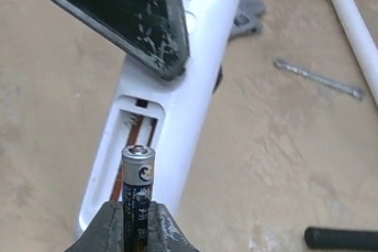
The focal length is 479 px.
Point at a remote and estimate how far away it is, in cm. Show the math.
Pixel: (178, 86)
Opposite edges: (117, 87), (206, 115)
Apparent span = sqrt((206 - 117)**2 + (115 - 87)**2) = 93 px
Real span ~ 4.1 cm
Distance = focal length * real span / apparent span = 479 * 4.1 / 93 = 21.1 cm
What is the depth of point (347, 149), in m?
0.492
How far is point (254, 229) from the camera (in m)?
0.422
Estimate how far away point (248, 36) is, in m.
0.609
